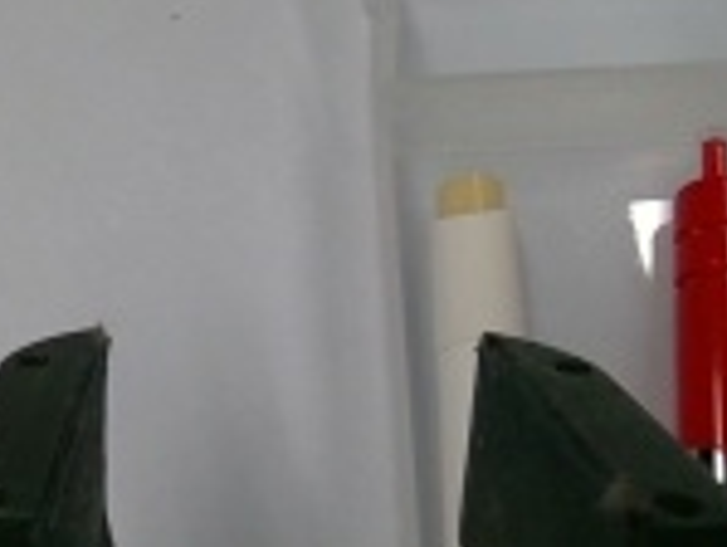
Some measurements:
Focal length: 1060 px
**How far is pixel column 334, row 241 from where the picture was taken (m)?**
0.175 meters.

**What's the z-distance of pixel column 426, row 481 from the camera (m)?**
0.157 meters.

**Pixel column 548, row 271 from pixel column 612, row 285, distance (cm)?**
1.0 centimeters.

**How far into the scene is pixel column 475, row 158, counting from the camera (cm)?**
18.3 centimeters.

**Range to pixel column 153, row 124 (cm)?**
18.5 centimeters.

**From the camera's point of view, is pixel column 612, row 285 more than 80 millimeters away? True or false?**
True.

